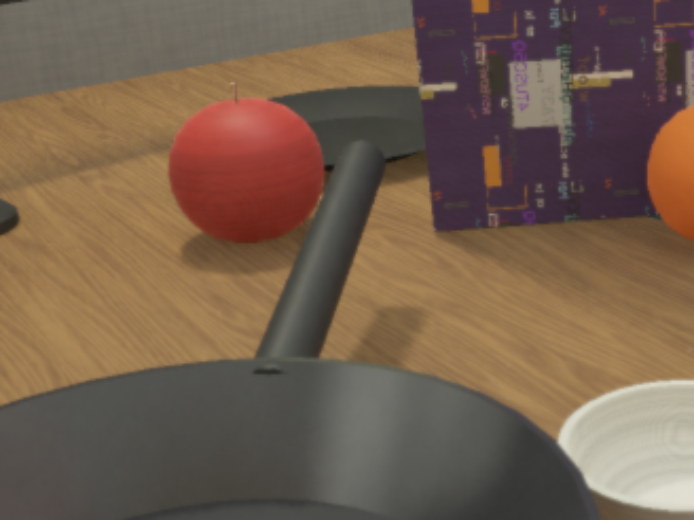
Say the depth of pixel 257,430. Use inches.

17.1 inches

Which object, pixel 553,85 or pixel 409,106, has more distance to the camera?

pixel 409,106

Depth-wise, pixel 261,233 or pixel 329,375: which comes first?

pixel 329,375

camera to pixel 504,214 distance pls
Use inches.

25.9 inches

What is the depth value of pixel 267,472, in inches?

17.0 inches

I'm wondering how far pixel 553,85 is from pixel 267,472. Use inches.

11.4 inches

